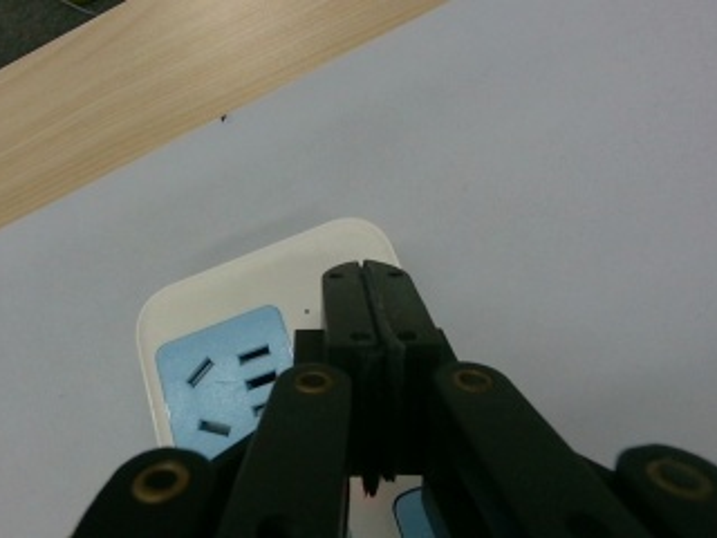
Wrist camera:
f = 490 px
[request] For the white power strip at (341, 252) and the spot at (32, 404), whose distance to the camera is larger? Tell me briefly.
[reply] The spot at (32, 404) is the farther one.
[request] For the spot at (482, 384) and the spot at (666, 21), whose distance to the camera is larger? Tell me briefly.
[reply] The spot at (666, 21) is the farther one.
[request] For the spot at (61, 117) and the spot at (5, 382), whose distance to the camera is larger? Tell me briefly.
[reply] The spot at (61, 117) is the farther one.
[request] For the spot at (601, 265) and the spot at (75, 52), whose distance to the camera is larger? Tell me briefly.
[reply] The spot at (75, 52) is the farther one.
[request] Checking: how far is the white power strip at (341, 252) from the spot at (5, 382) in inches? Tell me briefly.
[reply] It's about 5.0 inches.
